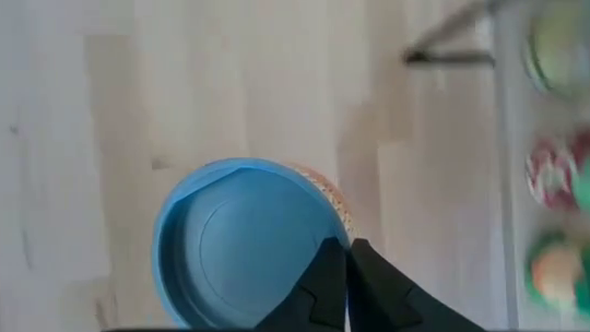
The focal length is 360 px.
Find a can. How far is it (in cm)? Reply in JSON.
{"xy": [247, 240], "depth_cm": 12.0}
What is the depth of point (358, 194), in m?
0.396
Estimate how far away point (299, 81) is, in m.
0.374
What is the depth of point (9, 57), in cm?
31.3
